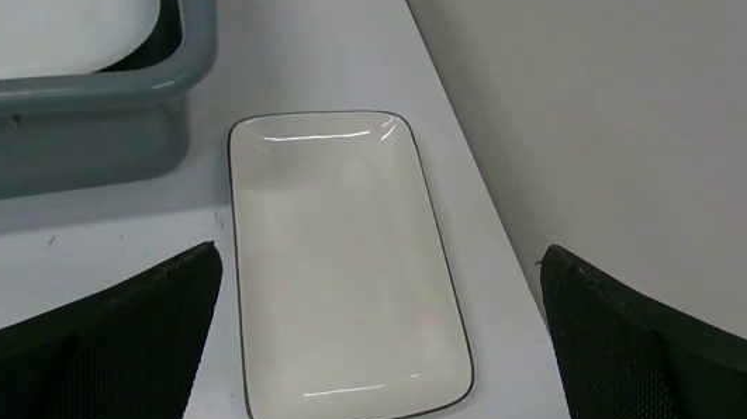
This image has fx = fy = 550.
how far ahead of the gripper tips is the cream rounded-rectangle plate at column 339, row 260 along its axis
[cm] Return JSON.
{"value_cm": 15.2}
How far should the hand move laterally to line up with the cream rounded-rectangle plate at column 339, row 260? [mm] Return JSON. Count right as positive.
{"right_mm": -43}
